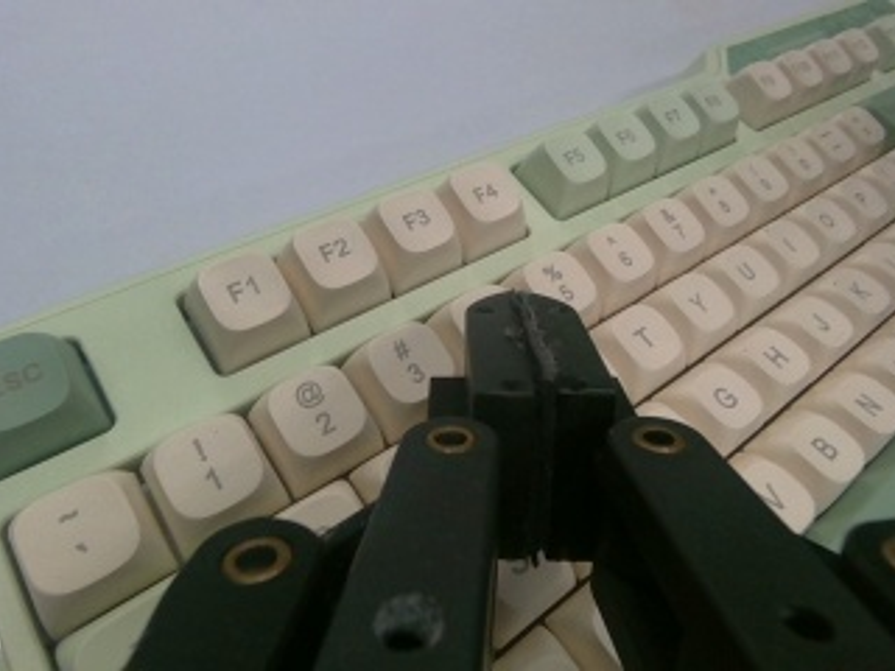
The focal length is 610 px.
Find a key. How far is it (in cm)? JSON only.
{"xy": [93, 552], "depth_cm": 8.4}
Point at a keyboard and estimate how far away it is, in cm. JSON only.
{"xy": [792, 264], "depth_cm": 14.9}
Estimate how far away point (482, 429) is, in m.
0.07
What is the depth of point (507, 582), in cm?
9.1
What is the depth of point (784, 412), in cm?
13.0
